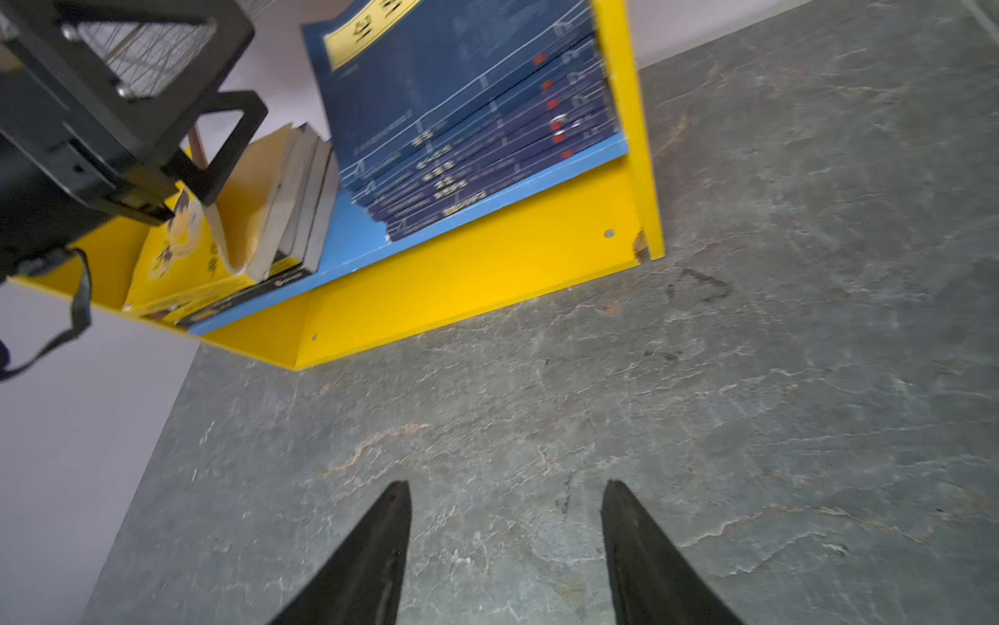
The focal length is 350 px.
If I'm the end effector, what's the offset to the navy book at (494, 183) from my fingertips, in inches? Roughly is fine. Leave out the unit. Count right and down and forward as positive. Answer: +0, -2, +8
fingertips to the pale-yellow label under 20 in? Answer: Yep.
